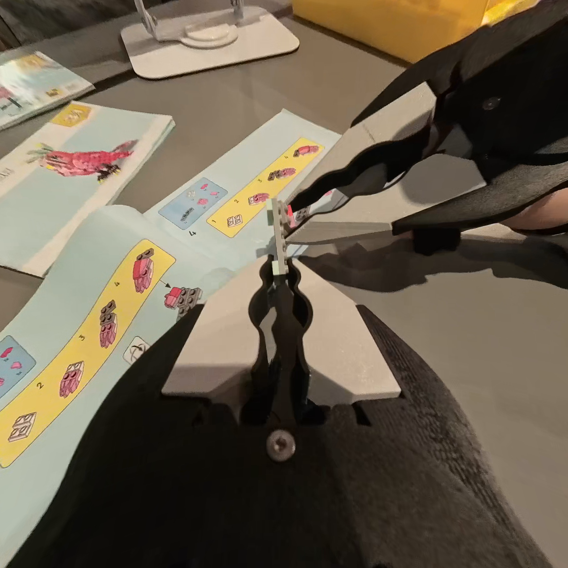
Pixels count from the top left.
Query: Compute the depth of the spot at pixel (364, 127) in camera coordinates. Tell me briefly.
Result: Roughly 135mm from the viewpoint.
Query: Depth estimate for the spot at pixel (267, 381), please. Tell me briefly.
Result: Maybe 146mm.
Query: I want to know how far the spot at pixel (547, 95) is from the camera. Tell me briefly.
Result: Roughly 97mm.
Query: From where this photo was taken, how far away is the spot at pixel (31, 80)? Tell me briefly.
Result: Roughly 284mm.
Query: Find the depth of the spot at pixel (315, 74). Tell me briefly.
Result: Close to 306mm.
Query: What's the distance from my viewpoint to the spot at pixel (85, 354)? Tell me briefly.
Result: Estimated at 147mm.
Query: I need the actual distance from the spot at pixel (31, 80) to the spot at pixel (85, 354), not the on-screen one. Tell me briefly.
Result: They're about 363mm apart.
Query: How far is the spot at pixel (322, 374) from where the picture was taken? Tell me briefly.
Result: Roughly 69mm from the viewpoint.
